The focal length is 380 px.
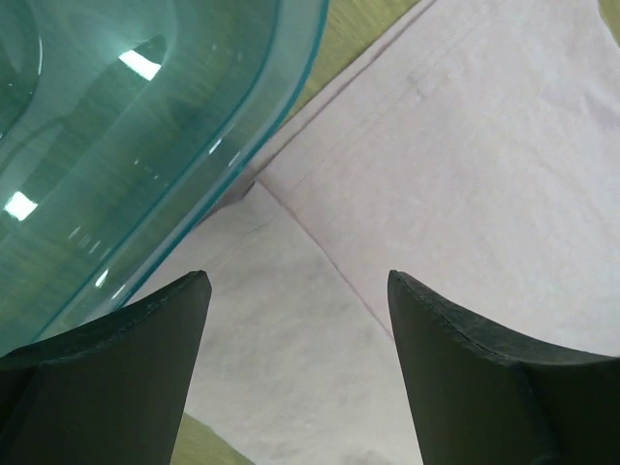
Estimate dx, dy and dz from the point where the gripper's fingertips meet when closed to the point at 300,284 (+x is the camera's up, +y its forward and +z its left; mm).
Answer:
(-11, 74, 1)

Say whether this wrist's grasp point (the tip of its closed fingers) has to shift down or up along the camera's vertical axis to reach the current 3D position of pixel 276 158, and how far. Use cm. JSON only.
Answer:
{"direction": "up", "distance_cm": 5.8}

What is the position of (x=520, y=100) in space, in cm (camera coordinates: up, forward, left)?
(8.6, 23.5, -13.0)

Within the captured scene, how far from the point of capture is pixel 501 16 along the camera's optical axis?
217mm

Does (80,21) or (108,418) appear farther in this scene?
(80,21)

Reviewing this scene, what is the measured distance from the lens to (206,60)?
0.179 m

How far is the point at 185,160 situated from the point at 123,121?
0.032m

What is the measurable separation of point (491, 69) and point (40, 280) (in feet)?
0.889

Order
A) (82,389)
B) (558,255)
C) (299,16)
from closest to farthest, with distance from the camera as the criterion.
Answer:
(82,389) → (299,16) → (558,255)

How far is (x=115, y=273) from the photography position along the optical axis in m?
0.192

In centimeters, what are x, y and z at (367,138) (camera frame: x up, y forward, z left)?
(5.6, 21.2, -3.1)

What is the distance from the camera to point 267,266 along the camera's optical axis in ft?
0.706

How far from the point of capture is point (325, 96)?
0.655 feet

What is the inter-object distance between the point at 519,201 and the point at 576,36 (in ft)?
0.348

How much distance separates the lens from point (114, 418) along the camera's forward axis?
0.080m

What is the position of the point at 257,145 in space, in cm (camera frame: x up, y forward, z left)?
(4.8, 19.6, 2.9)

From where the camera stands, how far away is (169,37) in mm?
171

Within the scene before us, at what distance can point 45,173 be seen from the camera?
17.0cm

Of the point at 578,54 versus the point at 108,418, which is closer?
the point at 108,418

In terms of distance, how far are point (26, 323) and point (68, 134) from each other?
0.096 meters

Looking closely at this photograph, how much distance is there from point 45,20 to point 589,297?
1.273ft

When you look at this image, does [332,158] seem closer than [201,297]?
No

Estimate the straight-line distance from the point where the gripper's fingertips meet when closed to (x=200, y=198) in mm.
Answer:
78

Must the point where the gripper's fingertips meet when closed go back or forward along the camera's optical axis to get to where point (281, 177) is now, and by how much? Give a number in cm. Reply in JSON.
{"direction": "forward", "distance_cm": 5.5}

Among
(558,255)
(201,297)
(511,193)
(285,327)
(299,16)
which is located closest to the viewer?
(201,297)

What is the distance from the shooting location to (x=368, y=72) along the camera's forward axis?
20.3 cm

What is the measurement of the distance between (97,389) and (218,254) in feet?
0.438
